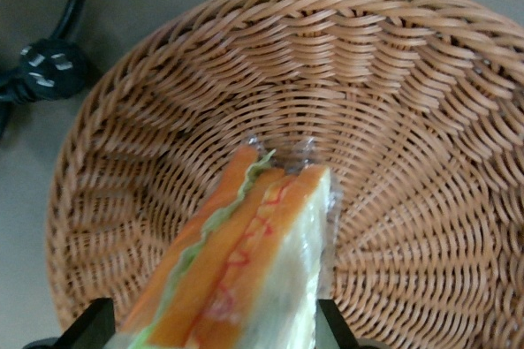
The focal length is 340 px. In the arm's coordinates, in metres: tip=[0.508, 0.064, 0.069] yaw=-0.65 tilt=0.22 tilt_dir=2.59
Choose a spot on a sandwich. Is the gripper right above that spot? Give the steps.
Sandwich: at (250, 269)
Where the gripper would land: (244, 258)
Error right in the picture ≈ 0.022 m
Error up in the picture ≈ 0.032 m (measured parallel to the ground, though from here the point appears below the landing spot)
Picture right, in the arm's axes = (cos(yaw), sin(yaw)) = (cos(-0.65), sin(-0.65)) = (0.796, -0.605)
Picture up, in the arm's axes = (-sin(yaw), cos(yaw)) = (0.605, 0.796)
Move = error right × picture right + error up × picture up = 0.022 × (0.796, -0.605) + 0.032 × (0.605, 0.796) = (0.037, 0.012) m
Goal = tip + move = (0.508, 0.064) + (0.037, 0.012) = (0.545, 0.076) m
Distance to move = √(0.037² + 0.012²) = 0.039 m
Lined up (within 0.02 m)? 0.039 ≥ 0.02, so no
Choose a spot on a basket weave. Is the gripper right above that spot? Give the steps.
Basket weave: at (135, 110)
Where the gripper would land: (244, 258)
Error right in the picture ≈ -0.051 m
Error up in the picture ≈ 0.092 m
Picture right, in the arm's axes = (cos(yaw), sin(yaw)) = (cos(-0.65), sin(-0.65)) = (0.796, -0.605)
Picture up, in the arm's axes = (-sin(yaw), cos(yaw)) = (0.605, 0.796)
Move = error right × picture right + error up × picture up = -0.051 × (0.796, -0.605) + 0.092 × (0.605, 0.796) = (0.015, 0.104) m
Goal = tip + move = (0.508, 0.064) + (0.015, 0.104) = (0.523, 0.168) m
Distance to move = √(0.015² + 0.104²) = 0.105 m
Lined up (within 0.02 m)? 0.105 ≥ 0.02, so no
